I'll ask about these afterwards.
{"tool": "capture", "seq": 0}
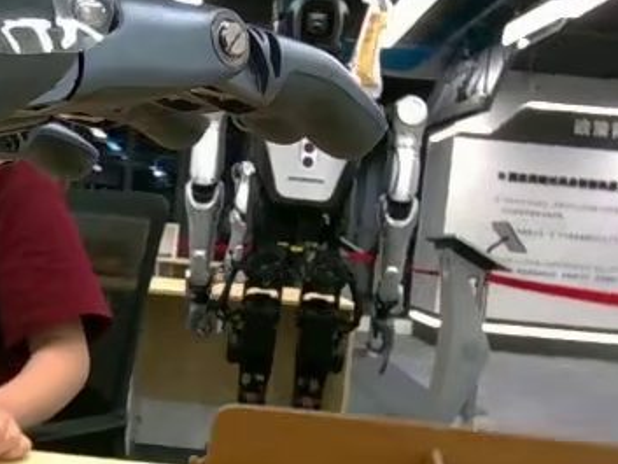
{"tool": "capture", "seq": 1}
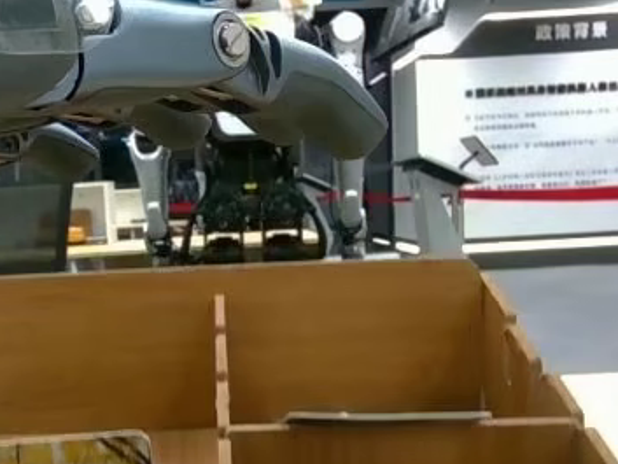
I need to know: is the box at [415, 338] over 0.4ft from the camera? Yes.
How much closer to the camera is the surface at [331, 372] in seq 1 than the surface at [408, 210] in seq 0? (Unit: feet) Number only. 6.3
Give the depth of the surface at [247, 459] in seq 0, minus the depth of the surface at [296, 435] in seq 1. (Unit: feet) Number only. 0.4
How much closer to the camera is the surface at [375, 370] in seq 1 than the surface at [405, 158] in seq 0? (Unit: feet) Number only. 6.4
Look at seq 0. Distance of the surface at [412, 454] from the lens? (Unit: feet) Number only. 1.1
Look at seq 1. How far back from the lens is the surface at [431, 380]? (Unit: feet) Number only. 0.9
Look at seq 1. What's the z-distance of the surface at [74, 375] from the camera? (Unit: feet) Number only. 0.9
